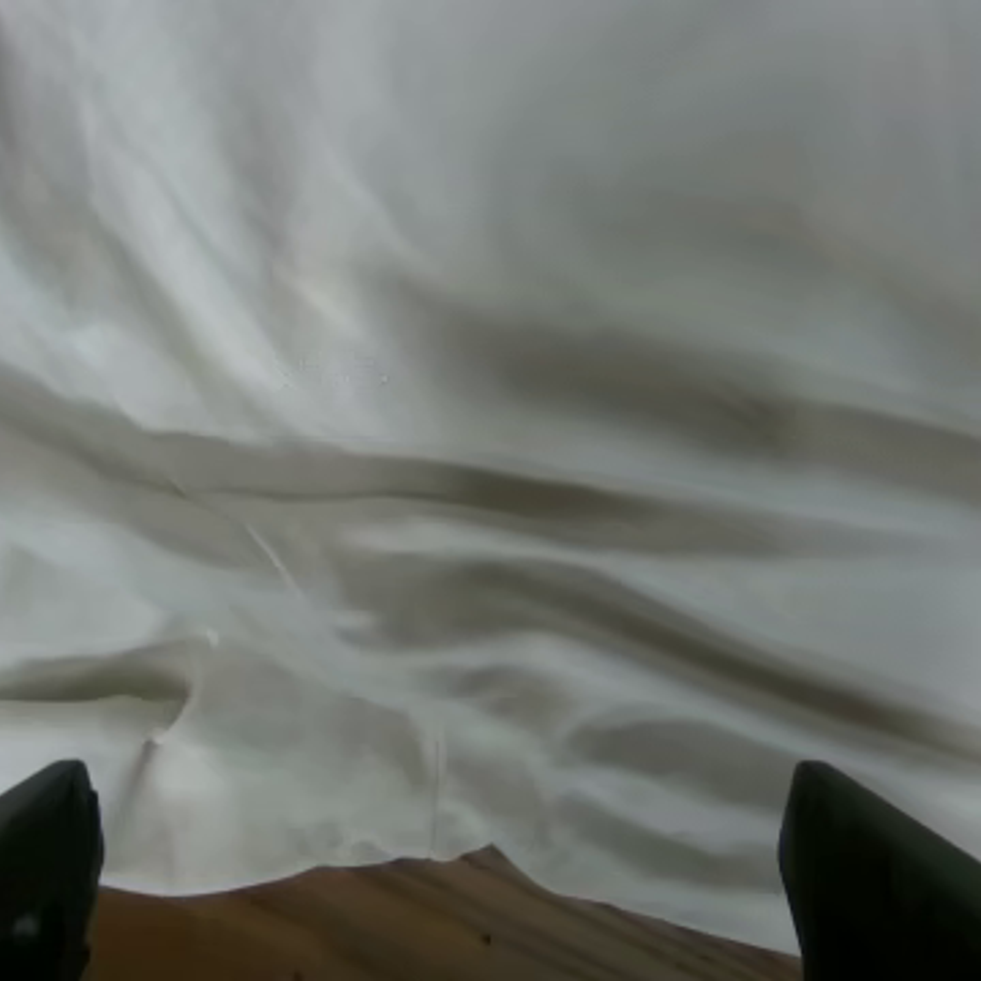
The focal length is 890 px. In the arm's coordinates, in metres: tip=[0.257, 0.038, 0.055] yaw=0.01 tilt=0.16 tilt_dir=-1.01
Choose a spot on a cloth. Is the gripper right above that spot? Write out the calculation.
Cloth: at (437, 423)
Spot straight below the gripper: (413, 466)
Offset right in the picture: about 0.004 m
Offset up in the picture: about 0.008 m
Picture right, in the arm's axes = (cos(yaw), sin(yaw)) = (cos(0.01), sin(0.01)) = (1.000, 0.010)
Picture up, in the arm's axes = (-sin(yaw), cos(yaw)) = (-0.010, 1.000)
Move = offset right * picture right + offset up * picture up = 0.004 * (1.000, 0.010) + 0.008 * (-0.010, 1.000) = (0.004, 0.008) m
Goal = tip + move = (0.257, 0.038) + (0.004, 0.008) = (0.261, 0.046) m
Length of the move = sqrt(0.004^2 + 0.008^2) = 0.009 m
Lined up (within 0.02 m)? 0.009 < 0.02, so yes
